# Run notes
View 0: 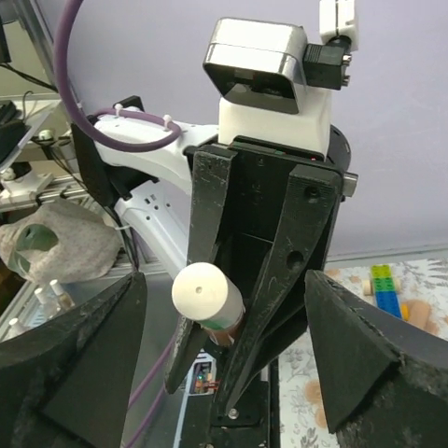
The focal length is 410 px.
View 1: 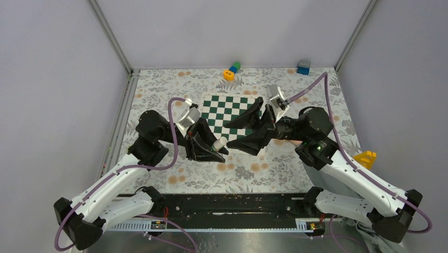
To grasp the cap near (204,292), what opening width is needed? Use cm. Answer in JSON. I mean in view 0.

{"answer_cm": 2.2}

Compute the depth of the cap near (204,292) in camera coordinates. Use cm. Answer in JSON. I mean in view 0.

{"answer_cm": 15.7}

